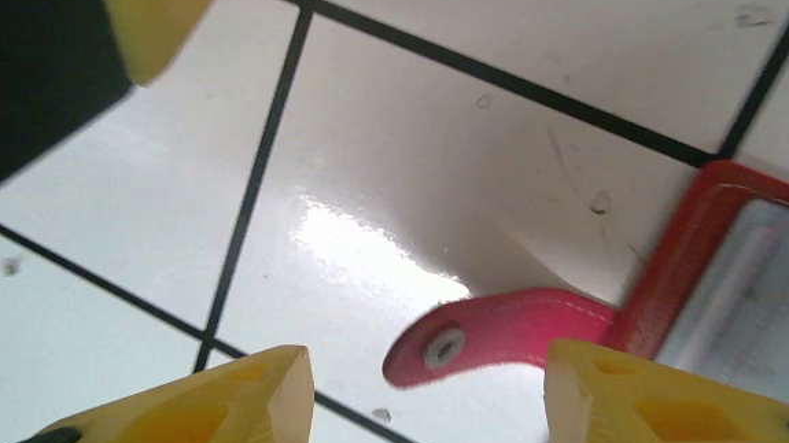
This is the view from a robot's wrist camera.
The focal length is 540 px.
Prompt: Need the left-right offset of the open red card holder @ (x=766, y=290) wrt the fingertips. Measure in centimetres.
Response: 6.9 cm to the right

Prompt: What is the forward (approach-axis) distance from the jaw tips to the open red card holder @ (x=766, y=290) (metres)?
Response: 0.018 m

